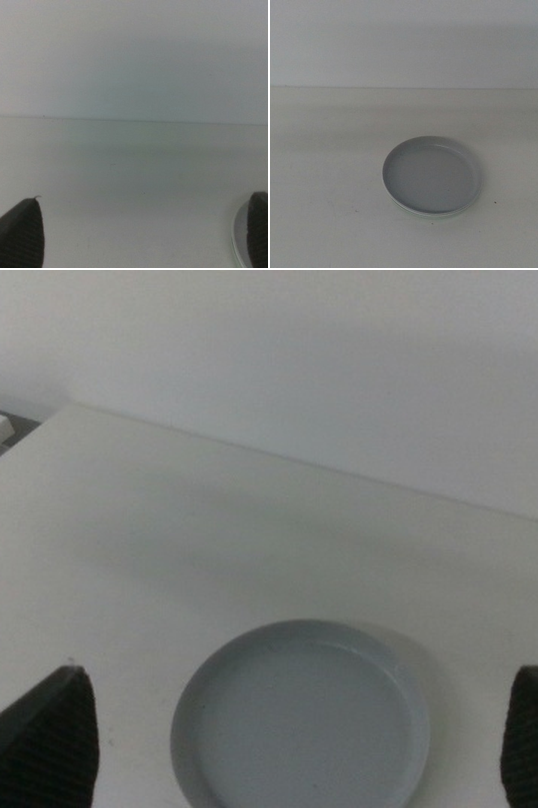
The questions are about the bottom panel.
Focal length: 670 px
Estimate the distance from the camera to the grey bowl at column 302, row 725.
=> 51.0 centimetres
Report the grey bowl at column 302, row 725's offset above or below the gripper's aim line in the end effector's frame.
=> 23.8 centimetres down
